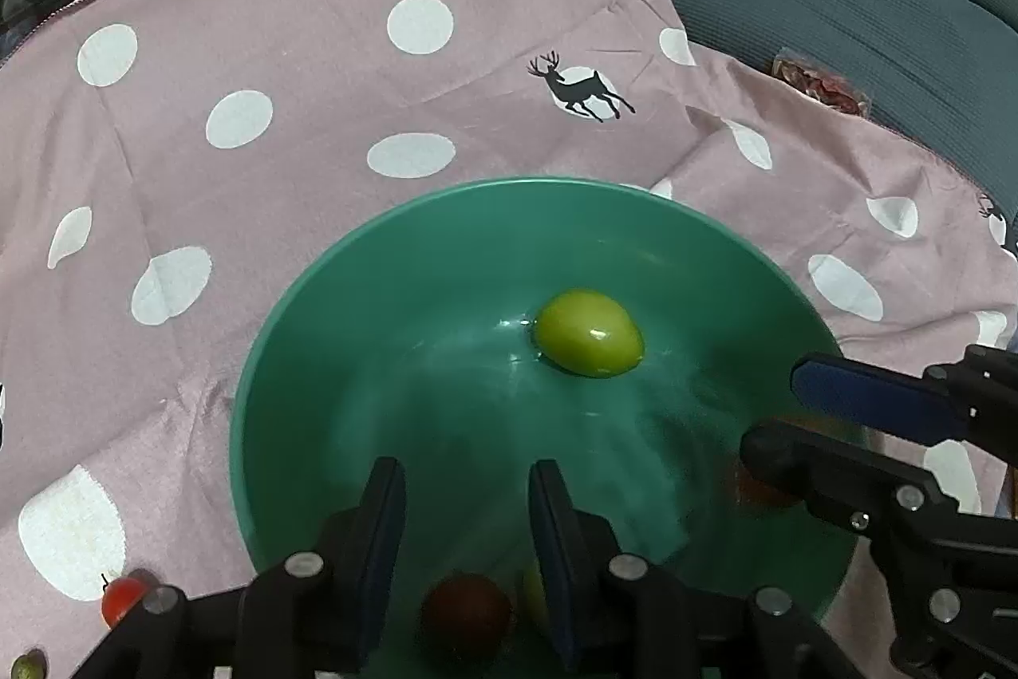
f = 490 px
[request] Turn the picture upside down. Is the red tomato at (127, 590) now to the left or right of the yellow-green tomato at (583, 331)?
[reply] right
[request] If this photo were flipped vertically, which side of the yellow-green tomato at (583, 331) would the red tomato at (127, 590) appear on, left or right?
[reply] left
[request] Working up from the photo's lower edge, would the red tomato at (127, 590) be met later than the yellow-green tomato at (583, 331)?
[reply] no
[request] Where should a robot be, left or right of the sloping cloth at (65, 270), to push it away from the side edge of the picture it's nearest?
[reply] left
